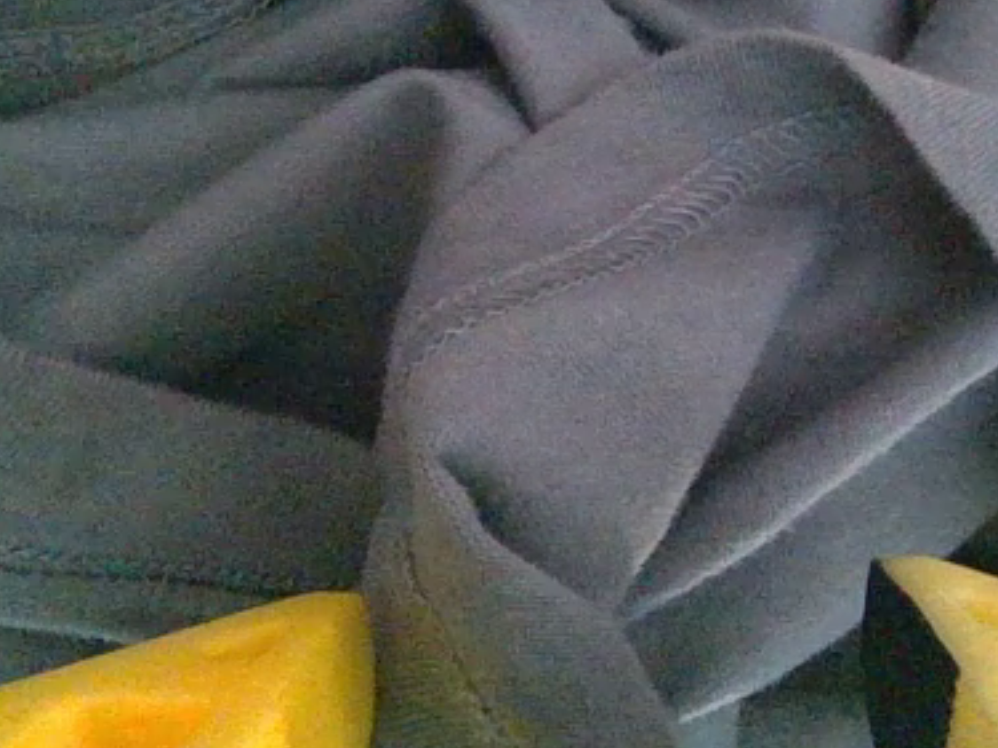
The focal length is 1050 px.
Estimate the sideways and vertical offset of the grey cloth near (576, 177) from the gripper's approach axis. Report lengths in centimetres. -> Left by 0.4 centimetres, then up by 3.1 centimetres.
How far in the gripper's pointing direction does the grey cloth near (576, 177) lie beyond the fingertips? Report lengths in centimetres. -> 2.6 centimetres.
